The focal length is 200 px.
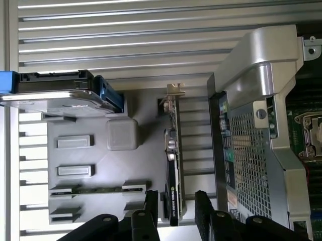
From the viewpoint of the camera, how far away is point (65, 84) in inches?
6.95

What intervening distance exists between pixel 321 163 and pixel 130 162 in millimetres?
296

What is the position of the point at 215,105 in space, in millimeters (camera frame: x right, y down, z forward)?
(85, -27, 311)

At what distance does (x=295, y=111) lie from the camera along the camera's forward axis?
1.007 ft

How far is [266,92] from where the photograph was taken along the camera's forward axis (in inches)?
6.59

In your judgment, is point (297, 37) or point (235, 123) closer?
point (297, 37)

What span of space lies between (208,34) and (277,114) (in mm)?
223

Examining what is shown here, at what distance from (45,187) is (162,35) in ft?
1.06

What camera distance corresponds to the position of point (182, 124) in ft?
1.08

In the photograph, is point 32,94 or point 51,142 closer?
point 32,94

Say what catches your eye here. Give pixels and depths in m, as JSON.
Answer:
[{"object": "open computer case", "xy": [252, 76], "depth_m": 0.180}, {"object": "grey holder", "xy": [120, 165], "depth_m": 0.319}, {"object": "hard drive", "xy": [56, 97], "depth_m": 0.183}, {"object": "narrow memory stick", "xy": [97, 189], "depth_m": 0.304}, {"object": "gpu", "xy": [173, 165], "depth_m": 0.243}, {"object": "slatted metal tabletop", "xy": [126, 29], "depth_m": 0.342}]

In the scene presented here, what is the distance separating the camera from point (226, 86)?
24.6 centimetres

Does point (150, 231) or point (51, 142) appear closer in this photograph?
point (150, 231)

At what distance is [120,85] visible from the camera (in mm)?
335

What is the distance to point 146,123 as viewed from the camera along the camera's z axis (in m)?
0.32

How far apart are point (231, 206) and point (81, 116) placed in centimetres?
26.1

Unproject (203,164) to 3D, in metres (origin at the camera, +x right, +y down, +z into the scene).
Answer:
(0.071, 0.068, 0.323)

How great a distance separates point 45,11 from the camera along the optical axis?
34.7 cm
